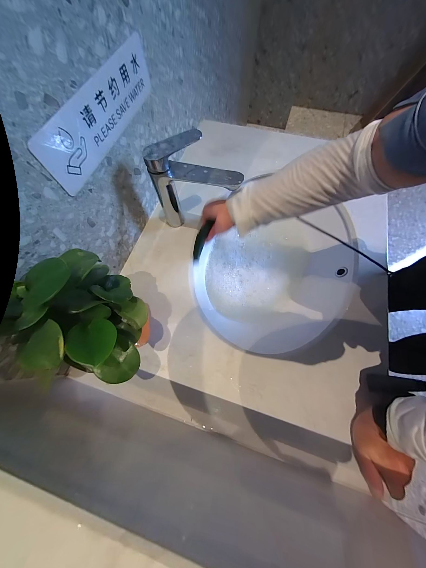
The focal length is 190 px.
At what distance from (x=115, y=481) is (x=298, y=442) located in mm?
305

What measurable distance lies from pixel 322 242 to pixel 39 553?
0.66 m

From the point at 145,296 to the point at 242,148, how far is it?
0.53m

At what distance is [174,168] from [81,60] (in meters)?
0.17

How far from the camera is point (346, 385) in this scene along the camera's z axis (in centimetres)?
36.4

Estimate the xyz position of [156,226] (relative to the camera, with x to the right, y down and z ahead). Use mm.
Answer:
(-151, -151, 512)

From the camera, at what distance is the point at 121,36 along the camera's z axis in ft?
0.98

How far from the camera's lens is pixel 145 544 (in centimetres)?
12.3

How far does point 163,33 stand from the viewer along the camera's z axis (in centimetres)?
38.7

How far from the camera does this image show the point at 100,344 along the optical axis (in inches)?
7.57

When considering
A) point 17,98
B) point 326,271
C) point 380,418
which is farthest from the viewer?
point 326,271

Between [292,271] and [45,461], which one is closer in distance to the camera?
[45,461]

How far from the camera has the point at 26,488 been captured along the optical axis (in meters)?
0.13

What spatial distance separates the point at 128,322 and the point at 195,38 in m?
0.72

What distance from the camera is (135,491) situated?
16.3cm

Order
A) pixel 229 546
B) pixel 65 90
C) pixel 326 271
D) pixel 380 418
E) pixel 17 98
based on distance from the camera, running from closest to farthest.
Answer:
pixel 229 546 → pixel 17 98 → pixel 65 90 → pixel 380 418 → pixel 326 271

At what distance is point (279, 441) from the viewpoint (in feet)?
1.11

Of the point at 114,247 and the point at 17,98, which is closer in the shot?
the point at 17,98

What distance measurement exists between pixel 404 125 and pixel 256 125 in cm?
160.9

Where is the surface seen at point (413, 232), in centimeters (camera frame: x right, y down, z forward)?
(107.7, -27.6, 105.0)

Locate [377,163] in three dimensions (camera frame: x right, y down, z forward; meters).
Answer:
(0.199, -0.146, 0.237)

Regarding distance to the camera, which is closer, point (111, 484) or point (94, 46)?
point (111, 484)

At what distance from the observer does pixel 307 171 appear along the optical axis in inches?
11.62
